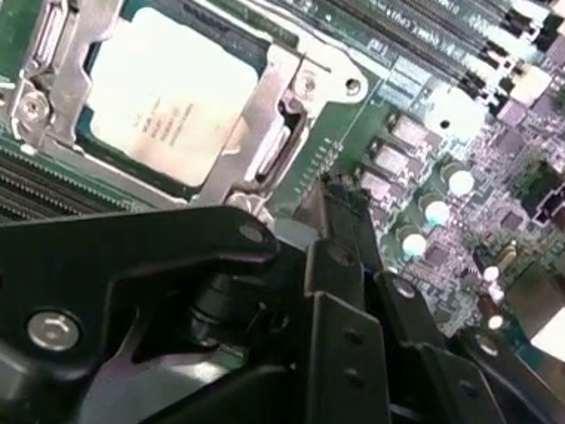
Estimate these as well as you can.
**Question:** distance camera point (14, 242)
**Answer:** 8.2 cm

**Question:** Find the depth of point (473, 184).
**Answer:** 19.5 cm

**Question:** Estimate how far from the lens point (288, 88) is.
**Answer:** 17.7 cm

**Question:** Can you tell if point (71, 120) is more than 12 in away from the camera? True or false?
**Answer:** false

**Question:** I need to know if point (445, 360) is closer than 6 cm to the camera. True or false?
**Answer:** false

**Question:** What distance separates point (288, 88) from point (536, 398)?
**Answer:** 11.1 cm

